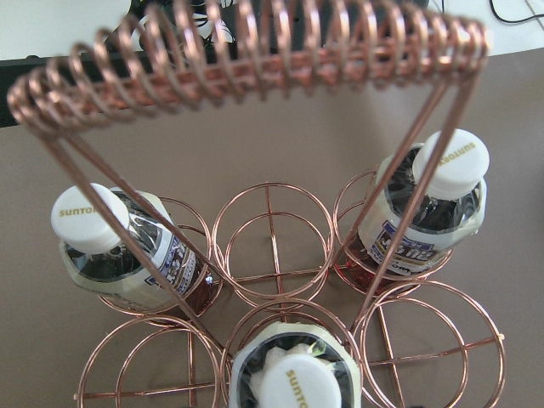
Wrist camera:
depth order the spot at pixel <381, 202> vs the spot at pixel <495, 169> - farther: the spot at pixel <495, 169>
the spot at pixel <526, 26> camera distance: 0.64 meters
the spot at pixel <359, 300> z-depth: 0.37 meters
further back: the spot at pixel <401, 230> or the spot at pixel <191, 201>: the spot at pixel <191, 201>
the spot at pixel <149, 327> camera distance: 0.37 meters
